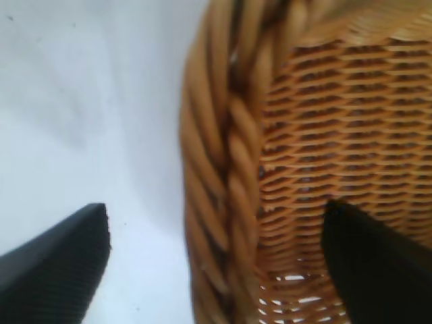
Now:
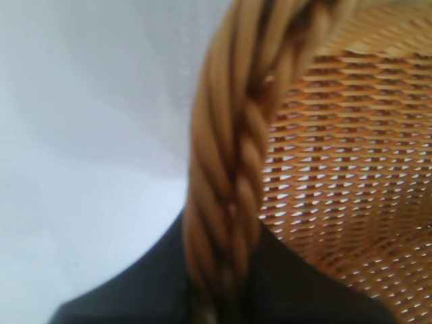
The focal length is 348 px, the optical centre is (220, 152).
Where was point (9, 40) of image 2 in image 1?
out of view
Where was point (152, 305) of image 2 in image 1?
on the gripper
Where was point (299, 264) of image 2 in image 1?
on the gripper
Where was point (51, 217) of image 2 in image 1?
[132, 160]
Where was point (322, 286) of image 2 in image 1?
on the gripper
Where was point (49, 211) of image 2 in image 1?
[132, 151]
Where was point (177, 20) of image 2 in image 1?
out of view
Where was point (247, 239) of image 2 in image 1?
on the gripper
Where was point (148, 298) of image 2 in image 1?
on the gripper
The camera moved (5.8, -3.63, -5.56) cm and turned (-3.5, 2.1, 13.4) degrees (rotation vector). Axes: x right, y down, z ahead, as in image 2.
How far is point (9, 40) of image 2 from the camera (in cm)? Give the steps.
In image 1: out of view, so can't triangulate
Estimated depth ≈ 17.6 cm
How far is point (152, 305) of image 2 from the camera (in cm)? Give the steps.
In image 1: it moves with the camera, so can't triangulate
Estimated depth ≈ 5.8 cm
